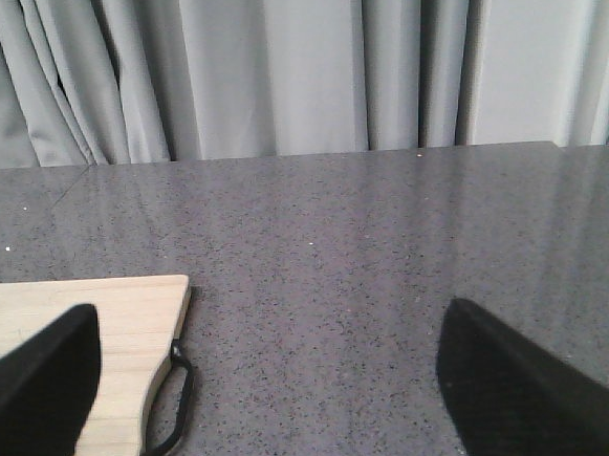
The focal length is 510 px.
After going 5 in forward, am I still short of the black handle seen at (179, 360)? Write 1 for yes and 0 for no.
1

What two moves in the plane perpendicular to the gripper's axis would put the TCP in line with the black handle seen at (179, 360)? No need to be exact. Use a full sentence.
It's 0.07 m to the left and 0.18 m down in the gripper's frame.

